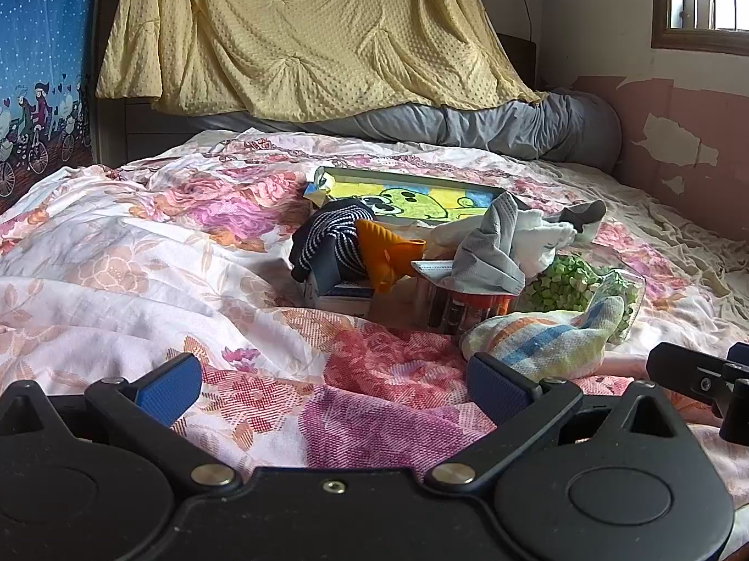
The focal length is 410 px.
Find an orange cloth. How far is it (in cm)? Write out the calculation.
Position in the image: (384, 253)
Endpoints: (371, 286), (392, 232)
Apparent span = √((392 - 371)² + (286 - 232)²) = 58 px
Physical span ≈ 5.1 cm
Depth = focal length · physical span / apparent span = 410 · 5.1 / 58 = 36.1 cm
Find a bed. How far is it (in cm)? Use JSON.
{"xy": [71, 231], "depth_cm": 32.0}
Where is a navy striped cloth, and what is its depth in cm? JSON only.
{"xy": [332, 231], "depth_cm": 35.9}
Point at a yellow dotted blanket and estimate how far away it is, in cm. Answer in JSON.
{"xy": [297, 0], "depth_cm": 146.9}
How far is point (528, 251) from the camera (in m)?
0.32
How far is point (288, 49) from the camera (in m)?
1.34
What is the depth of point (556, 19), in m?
1.59
